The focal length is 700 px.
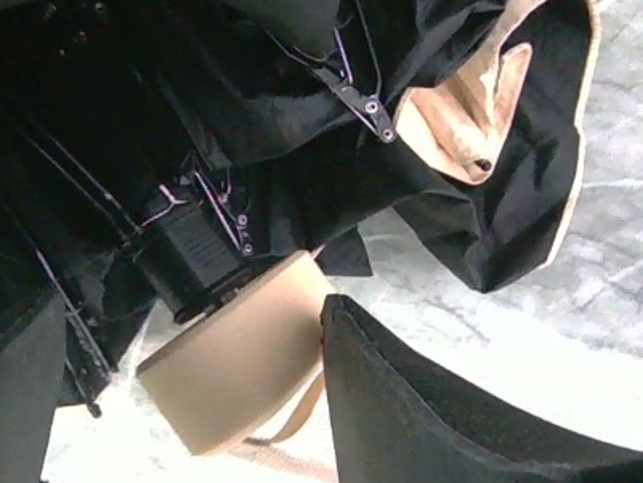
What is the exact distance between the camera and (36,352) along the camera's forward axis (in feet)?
0.39

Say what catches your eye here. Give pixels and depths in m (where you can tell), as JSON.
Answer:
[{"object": "beige strap", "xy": [307, 406]}, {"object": "tan handle", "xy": [239, 368], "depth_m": 0.138}]

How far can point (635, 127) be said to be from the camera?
237mm

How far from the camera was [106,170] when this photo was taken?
0.500ft

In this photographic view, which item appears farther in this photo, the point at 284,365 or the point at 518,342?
the point at 518,342

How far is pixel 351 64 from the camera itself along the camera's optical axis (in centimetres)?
15.5

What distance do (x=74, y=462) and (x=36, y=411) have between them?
0.20 meters

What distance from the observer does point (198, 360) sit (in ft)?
0.45

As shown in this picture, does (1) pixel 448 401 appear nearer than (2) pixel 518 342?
Yes

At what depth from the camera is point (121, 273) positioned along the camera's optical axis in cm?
15.6

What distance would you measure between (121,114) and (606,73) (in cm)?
16.2

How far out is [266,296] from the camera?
0.14 m

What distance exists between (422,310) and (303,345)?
122 millimetres

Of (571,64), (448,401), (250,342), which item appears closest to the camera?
(448,401)

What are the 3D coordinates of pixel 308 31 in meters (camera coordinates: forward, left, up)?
(0.143, 0.003, 0.043)

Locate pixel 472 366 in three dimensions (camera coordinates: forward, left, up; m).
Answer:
(0.258, -0.052, -0.044)

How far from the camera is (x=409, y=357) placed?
110mm

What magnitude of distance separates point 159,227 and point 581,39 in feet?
0.50
